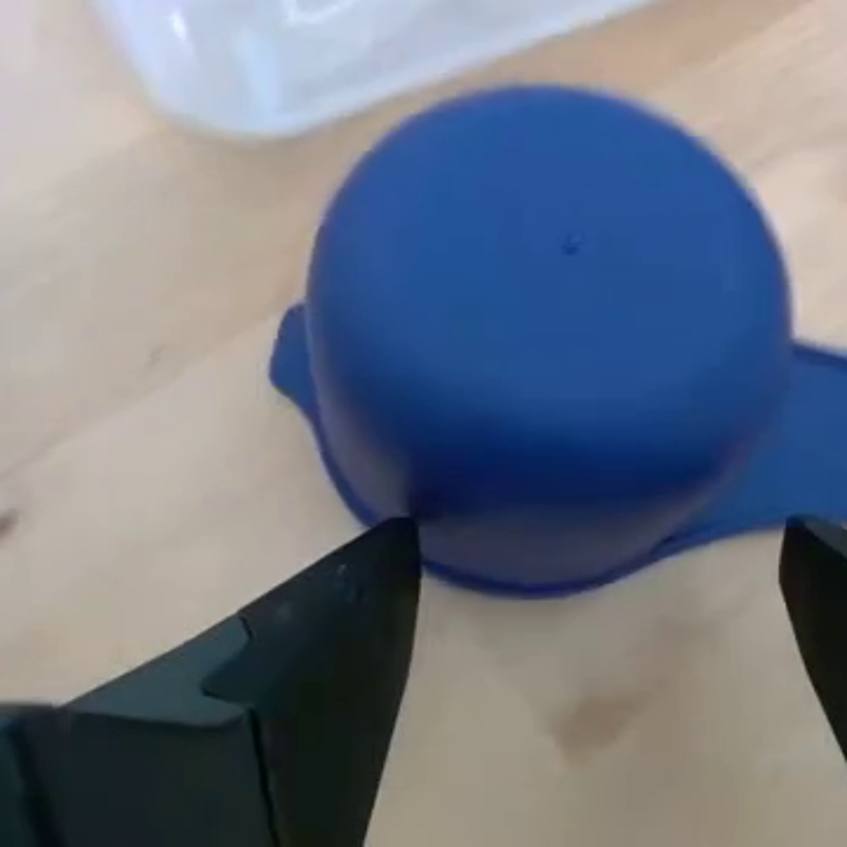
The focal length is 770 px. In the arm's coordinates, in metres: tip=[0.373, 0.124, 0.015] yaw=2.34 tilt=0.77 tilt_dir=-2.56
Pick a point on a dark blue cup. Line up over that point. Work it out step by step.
Dark blue cup: at (561, 307)
Going straight down, the gripper lands at: (592, 569)
Gap right in the image ≈ -0.010 m
Gap up in the image ≈ 0.027 m
Image right, in the arm's axes = (cos(yaw), sin(yaw)) = (cos(2.34), sin(2.34)) = (-0.696, 0.718)
Image up, in the arm's axes = (-sin(yaw), cos(yaw)) = (-0.718, -0.696)
Move = gap right × image right + gap up × image up = -0.010 × (-0.696, 0.718) + 0.027 × (-0.718, -0.696) = (-0.012, -0.026) m
New position = tip + move = (0.373, 0.124) + (-0.012, -0.026) = (0.361, 0.098) m
Length of the move = √((-0.012)² + (-0.026)²) = 0.029 m
Already lined up (within 0.02 m)? 0.029 ≥ 0.02, so no
